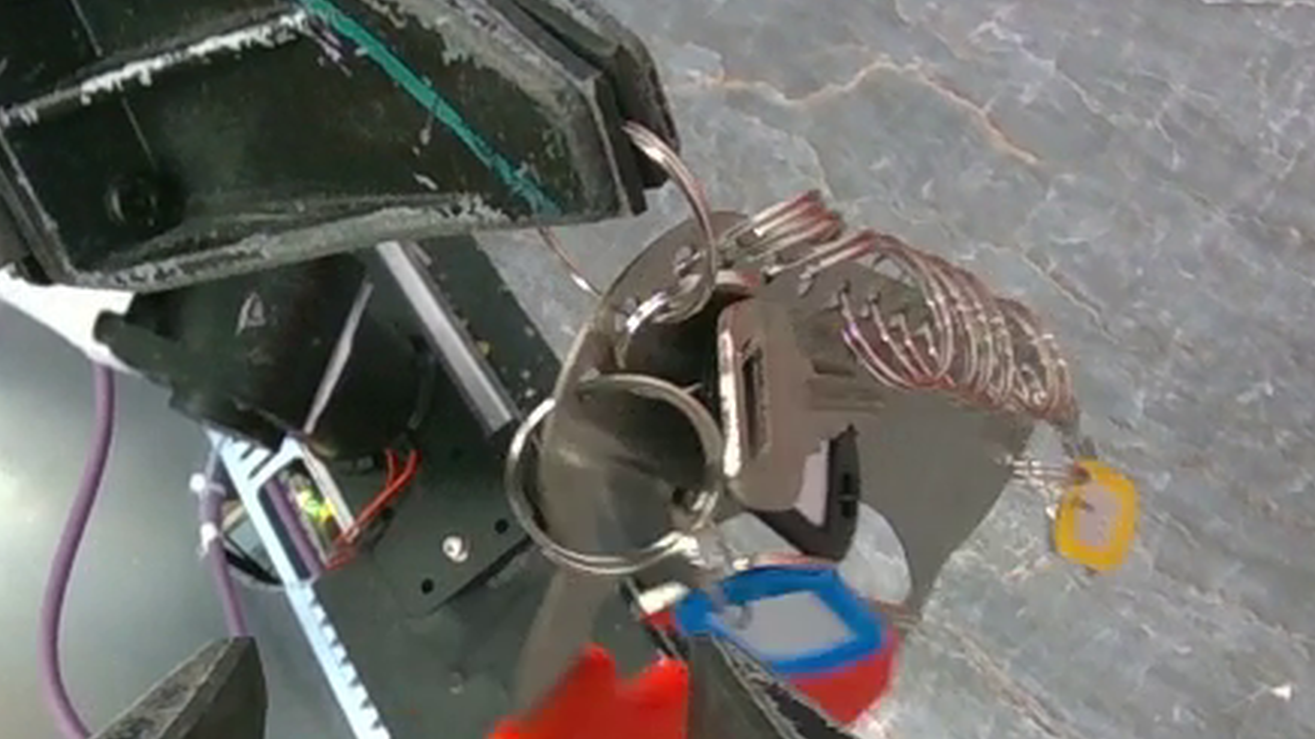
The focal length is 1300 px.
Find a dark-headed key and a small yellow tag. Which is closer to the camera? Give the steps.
Dark-headed key: pixel (779, 432), depth ≈ 13.2 cm
Small yellow tag: pixel (1093, 517), depth ≈ 41.7 cm
Comparison: 13.2 < 41.7
Closer: dark-headed key
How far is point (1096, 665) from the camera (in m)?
0.414
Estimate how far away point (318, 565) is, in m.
0.569
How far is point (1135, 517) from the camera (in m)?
0.416
